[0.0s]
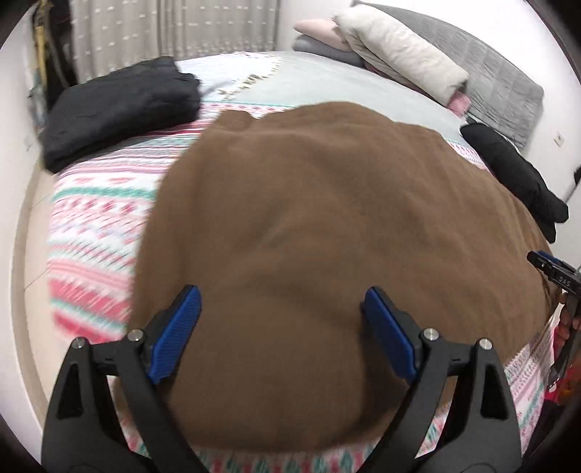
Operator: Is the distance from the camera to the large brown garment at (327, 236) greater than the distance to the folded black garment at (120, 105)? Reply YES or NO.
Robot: NO
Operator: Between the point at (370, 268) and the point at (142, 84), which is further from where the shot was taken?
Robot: The point at (142, 84)
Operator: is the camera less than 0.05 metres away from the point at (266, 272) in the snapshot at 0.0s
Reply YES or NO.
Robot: NO
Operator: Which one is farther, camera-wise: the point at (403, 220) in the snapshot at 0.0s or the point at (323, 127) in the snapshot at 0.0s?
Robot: The point at (323, 127) in the snapshot at 0.0s
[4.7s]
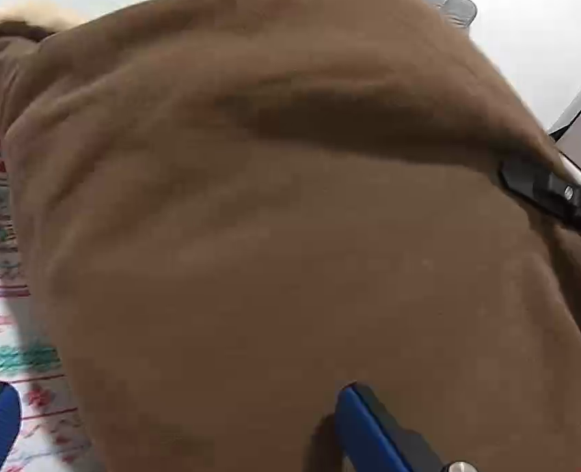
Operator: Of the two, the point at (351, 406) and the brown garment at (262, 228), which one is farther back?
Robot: The brown garment at (262, 228)
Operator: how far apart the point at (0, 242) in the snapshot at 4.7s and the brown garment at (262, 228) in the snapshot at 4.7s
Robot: 0.166 metres
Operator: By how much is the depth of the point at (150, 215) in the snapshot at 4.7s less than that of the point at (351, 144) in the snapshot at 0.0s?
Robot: 0.043 metres
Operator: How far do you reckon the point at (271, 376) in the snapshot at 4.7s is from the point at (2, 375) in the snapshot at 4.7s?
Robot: 0.130 metres
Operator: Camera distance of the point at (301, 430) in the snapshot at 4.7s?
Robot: 0.114 metres
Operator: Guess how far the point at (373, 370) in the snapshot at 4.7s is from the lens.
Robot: 0.125 metres
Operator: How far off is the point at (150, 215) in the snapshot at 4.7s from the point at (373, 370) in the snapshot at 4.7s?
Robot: 0.090 metres
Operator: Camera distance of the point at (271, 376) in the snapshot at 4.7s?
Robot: 0.120 metres
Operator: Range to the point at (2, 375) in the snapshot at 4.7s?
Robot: 0.152 metres
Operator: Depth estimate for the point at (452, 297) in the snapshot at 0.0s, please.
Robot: 0.120 metres
